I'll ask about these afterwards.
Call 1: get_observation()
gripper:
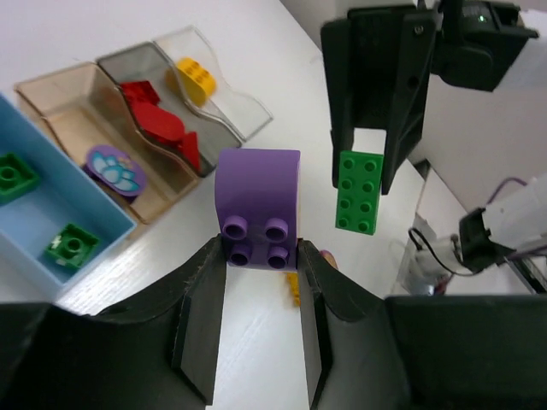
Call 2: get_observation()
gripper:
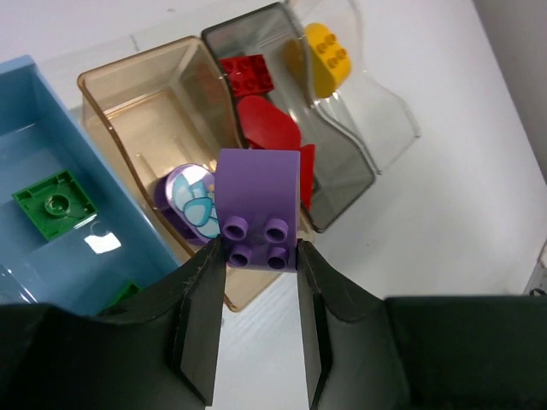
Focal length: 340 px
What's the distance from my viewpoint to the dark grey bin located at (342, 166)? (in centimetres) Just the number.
30.2
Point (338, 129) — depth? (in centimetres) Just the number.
28.2
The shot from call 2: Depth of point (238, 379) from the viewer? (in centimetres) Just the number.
26.8
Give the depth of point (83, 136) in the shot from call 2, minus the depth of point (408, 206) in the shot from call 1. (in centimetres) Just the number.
-56.3
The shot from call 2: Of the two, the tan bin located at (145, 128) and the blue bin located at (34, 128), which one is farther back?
tan bin
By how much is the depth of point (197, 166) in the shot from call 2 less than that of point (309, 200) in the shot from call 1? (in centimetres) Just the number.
31.1
